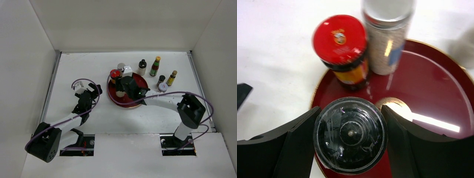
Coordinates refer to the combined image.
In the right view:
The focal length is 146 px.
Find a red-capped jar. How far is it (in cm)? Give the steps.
Location: (340, 40)
Edge pixels: (317, 54), (366, 51)
Apparent size = √((366 − 317)² + (54 − 51)²) = 49 px
Real size ≈ 5.7 cm
Depth = focal length × real size ÷ apparent size = 146 × 5.7 ÷ 49 = 17.0 cm
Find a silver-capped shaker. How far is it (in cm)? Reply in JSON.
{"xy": [386, 33], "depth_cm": 16.9}
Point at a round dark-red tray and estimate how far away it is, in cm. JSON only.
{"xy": [437, 89], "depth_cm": 27.3}
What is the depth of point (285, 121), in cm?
29.6
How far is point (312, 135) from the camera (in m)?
0.118
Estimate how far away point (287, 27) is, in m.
0.362
